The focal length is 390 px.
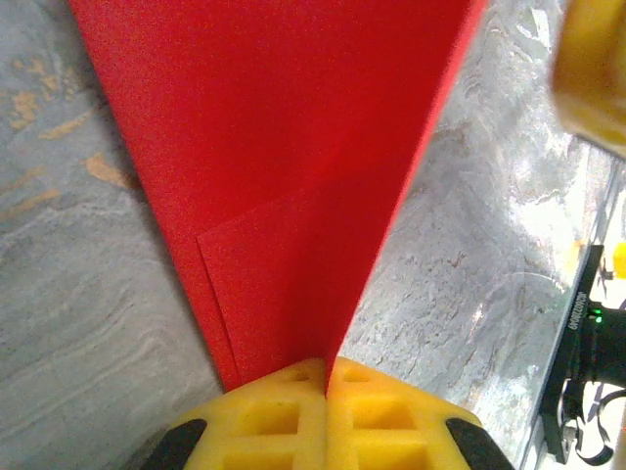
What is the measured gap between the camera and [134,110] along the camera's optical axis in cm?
6.4

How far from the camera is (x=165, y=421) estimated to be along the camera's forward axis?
0.071 metres

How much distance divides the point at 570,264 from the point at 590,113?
11.28 inches

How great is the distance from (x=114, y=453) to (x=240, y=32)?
79 millimetres

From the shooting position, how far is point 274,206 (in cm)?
8.2

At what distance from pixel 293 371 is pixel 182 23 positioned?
0.070 meters

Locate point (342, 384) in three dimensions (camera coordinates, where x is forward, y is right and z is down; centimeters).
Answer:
(7.6, 0.5, 2.9)

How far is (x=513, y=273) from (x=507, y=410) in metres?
0.076

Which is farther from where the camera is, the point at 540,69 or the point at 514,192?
the point at 540,69

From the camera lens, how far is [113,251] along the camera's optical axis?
6.4 cm

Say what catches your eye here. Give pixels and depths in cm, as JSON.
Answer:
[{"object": "red paper sheet", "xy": [284, 137], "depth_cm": 8.2}]

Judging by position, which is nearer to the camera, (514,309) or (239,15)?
(239,15)

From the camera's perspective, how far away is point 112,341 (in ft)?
0.210

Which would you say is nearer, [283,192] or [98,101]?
[98,101]

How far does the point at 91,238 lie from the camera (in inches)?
2.41

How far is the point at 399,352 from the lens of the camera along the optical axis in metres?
0.128

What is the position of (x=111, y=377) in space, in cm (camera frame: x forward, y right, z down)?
(6.4, -3.5, 2.4)

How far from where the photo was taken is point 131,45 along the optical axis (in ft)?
0.203
